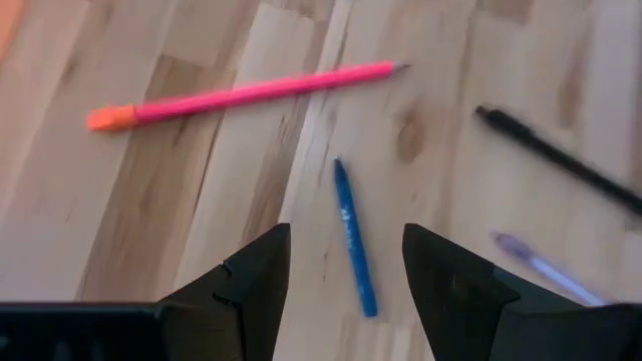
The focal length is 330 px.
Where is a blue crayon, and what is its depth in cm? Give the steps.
Pixel: (355, 238)
Edges: (336, 160), (371, 316)
Apparent size = √((371 − 336)² + (316 − 160)²) = 160 px
Physical size ≈ 8.8 cm
Distance from the camera = focal length × physical size ÷ apparent size = 330 × 8.8 ÷ 160 = 18.2 cm
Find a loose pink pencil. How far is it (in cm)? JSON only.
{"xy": [241, 95], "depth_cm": 18.1}
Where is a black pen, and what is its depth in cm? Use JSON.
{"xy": [562, 163], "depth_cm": 20.9}
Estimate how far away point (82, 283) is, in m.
0.16
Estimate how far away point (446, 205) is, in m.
0.20
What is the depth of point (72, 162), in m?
0.17
